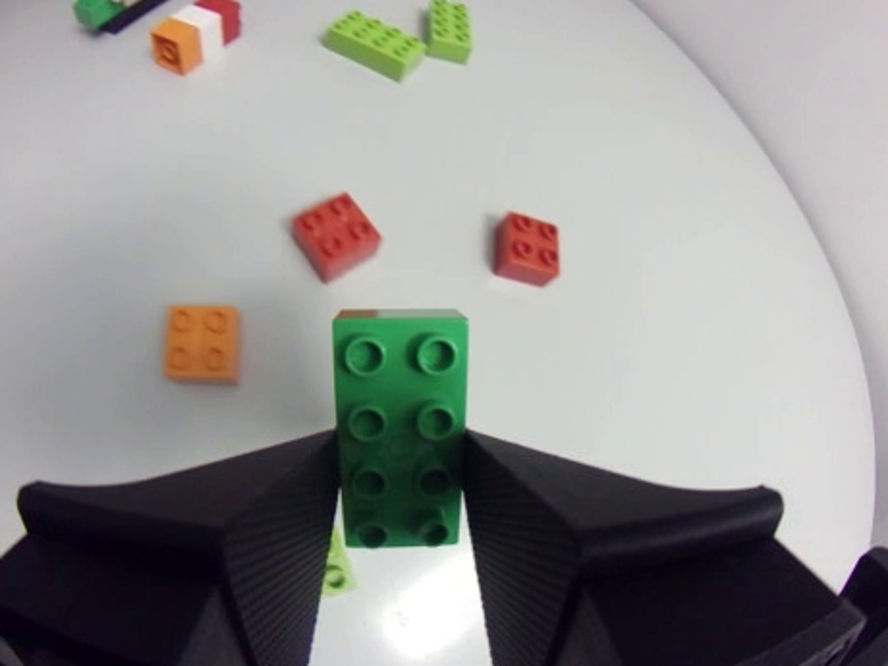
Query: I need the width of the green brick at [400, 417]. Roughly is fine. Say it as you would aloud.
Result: Three centimetres.
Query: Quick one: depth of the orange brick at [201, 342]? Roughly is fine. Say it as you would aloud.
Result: Seventeen centimetres.
